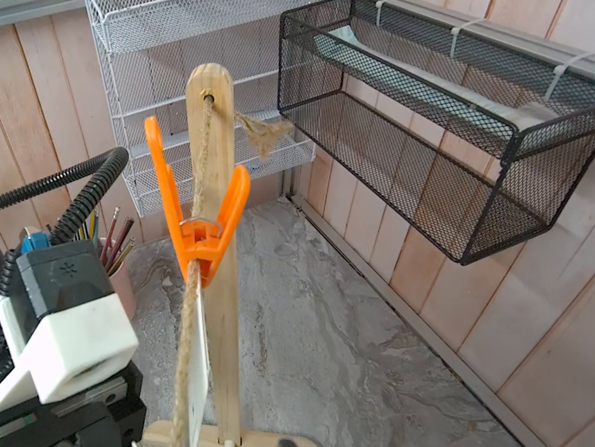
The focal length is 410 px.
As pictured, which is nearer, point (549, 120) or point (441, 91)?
point (549, 120)

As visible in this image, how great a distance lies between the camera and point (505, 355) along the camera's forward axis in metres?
0.621

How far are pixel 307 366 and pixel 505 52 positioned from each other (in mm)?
419

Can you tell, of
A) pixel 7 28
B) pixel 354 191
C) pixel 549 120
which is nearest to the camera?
pixel 549 120

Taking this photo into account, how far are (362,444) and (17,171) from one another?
61.5 centimetres

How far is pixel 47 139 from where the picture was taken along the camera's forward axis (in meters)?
0.570

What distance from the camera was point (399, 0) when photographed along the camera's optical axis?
0.558 metres

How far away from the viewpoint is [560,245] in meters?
0.526

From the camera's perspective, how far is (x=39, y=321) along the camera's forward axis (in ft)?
0.426

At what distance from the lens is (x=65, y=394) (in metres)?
0.136

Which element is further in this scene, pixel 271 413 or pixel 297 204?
pixel 297 204

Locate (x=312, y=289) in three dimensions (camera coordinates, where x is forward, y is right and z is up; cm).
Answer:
(72.8, 1.7, -10.3)

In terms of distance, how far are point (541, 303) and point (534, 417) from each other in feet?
0.490

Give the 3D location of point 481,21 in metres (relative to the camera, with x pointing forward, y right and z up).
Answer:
(0.507, 0.180, 0.196)

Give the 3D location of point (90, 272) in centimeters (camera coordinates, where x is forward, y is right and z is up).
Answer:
(15.1, -8.3, -1.9)

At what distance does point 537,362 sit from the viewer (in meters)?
0.587

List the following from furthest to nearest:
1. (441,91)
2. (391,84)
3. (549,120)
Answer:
(391,84), (441,91), (549,120)

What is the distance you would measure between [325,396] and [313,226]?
1.057 ft

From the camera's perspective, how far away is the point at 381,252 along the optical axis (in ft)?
2.460

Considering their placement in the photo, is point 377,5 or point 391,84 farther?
point 377,5

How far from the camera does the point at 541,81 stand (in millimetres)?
444

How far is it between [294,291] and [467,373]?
10.03 inches

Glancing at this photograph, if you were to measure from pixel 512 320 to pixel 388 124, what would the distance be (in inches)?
10.64
